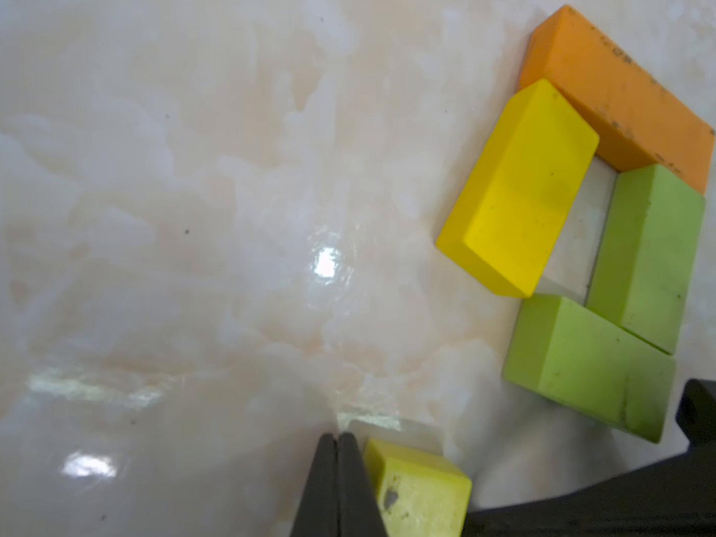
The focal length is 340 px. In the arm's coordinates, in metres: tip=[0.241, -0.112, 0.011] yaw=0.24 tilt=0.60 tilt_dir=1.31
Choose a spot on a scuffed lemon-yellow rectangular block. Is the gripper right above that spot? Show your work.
Scuffed lemon-yellow rectangular block: pixel (418, 501)
Where the gripper would land: (335, 448)
Offset right in the image ≈ 0.016 m
Offset up in the image ≈ -0.007 m
Image right, in the arm's axes = (cos(yaw), sin(yaw)) = (cos(0.24), sin(0.24)) = (0.971, 0.238)
Image up, in the arm's axes = (-sin(yaw), cos(yaw)) = (-0.238, 0.971)
Move = offset right · image right + offset up · image up = 0.016 · (0.971, 0.238) + (-0.007) · (-0.238, 0.971) = (0.017, -0.003) m
Goal = tip + move = (0.241, -0.112) + (0.017, -0.003) = (0.258, -0.115) m
Length of the move = √(0.017² + (-0.003)²) = 0.017 m
Lined up (within 0.02 m)? 0.017 < 0.02, so yes
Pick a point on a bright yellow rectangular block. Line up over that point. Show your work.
Bright yellow rectangular block: pixel (515, 191)
Where the gripper would land: (335, 448)
Offset right in the image ≈ 0.051 m
Offset up in the image ≈ 0.071 m
Image right, in the arm's axes = (cos(yaw), sin(yaw)) = (cos(0.24), sin(0.24)) = (0.971, 0.238)
Image up, in the arm's axes = (-sin(yaw), cos(yaw)) = (-0.238, 0.971)
Move = offset right · image right + offset up · image up = 0.051 · (0.971, 0.238) + 0.071 · (-0.238, 0.971) = (0.033, 0.081) m
Goal = tip + move = (0.241, -0.112) + (0.033, 0.081) = (0.274, -0.031) m
Length of the move = √(0.033² + 0.081²) = 0.087 m
Lined up before the move (within 0.02 m)? 0.087 ≥ 0.02, so no
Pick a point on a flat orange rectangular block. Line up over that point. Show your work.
Flat orange rectangular block: pixel (619, 97)
Where the gripper would land: (335, 448)
Offset right in the image ≈ 0.100 m
Offset up in the image ≈ 0.105 m
Image right, in the arm's axes = (cos(yaw), sin(yaw)) = (cos(0.24), sin(0.24)) = (0.971, 0.238)
Image up, in the arm's axes = (-sin(yaw), cos(yaw)) = (-0.238, 0.971)
Move = offset right · image right + offset up · image up = 0.100 · (0.971, 0.238) + 0.105 · (-0.238, 0.971) = (0.072, 0.126) m
Goal = tip + move = (0.241, -0.112) + (0.072, 0.126) = (0.313, 0.014) m
Length of the move = √(0.072² + 0.126²) = 0.145 m
Lined up before the move (within 0.02 m)? 0.145 ≥ 0.02, so no
